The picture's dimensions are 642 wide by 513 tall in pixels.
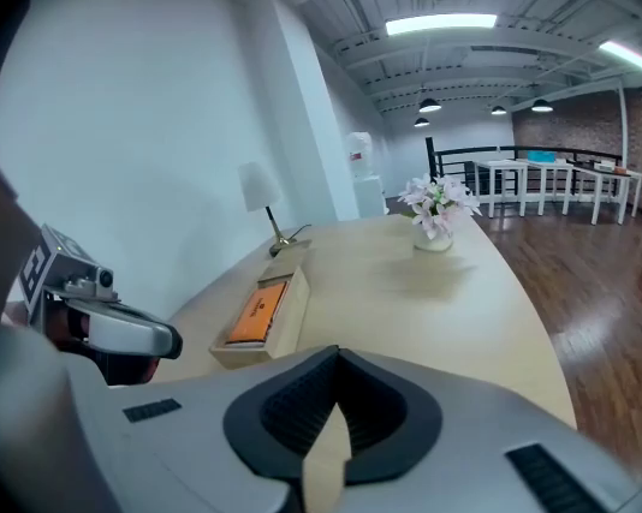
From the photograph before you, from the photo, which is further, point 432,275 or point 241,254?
point 241,254

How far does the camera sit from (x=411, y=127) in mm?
4327

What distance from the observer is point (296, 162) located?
46.67 inches

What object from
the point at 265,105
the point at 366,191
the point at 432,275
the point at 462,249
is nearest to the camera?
the point at 432,275

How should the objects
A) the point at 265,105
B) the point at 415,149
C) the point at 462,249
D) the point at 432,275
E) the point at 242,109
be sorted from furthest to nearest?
the point at 415,149 → the point at 265,105 → the point at 242,109 → the point at 462,249 → the point at 432,275

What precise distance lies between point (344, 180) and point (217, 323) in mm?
1368

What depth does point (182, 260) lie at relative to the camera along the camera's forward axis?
634mm

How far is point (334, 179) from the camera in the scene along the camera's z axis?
1280 millimetres

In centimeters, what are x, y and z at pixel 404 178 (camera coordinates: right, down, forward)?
(255.2, -245.9, 501.1)

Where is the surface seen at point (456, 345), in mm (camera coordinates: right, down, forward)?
(198, 134, 209)

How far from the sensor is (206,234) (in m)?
0.728

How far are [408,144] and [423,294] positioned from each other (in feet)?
19.745

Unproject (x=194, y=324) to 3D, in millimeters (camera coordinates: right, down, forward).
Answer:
(-388, 204, 483)

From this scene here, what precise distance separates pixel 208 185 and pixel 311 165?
2.216 ft

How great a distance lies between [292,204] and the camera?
4.147ft

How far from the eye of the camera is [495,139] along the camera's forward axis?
3107 millimetres

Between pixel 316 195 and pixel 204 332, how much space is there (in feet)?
3.510

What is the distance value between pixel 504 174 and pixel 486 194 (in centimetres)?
47.1

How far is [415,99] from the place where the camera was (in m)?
3.736

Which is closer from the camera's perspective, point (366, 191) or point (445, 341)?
point (445, 341)

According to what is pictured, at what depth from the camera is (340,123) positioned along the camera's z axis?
2.523 m

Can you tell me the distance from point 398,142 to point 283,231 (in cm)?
557.7

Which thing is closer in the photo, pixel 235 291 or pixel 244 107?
pixel 235 291
